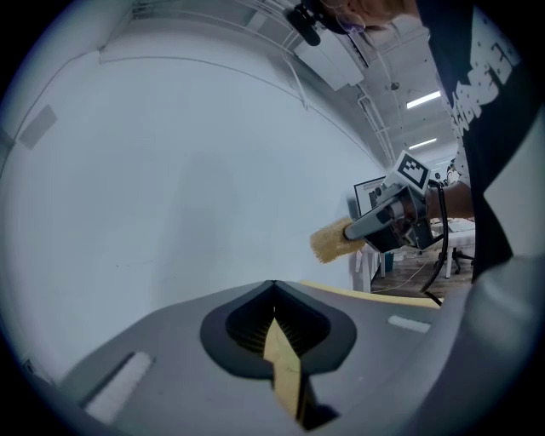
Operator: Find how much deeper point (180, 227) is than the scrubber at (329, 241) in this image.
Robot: roughly 16 cm
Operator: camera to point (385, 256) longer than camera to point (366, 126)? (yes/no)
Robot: no
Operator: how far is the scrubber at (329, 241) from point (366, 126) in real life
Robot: roughly 371 cm
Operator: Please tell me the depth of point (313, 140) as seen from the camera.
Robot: roughly 88 cm
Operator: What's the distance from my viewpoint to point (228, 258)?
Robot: roughly 43 cm
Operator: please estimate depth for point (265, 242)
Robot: roughly 53 cm
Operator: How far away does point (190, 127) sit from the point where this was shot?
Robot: roughly 40 cm
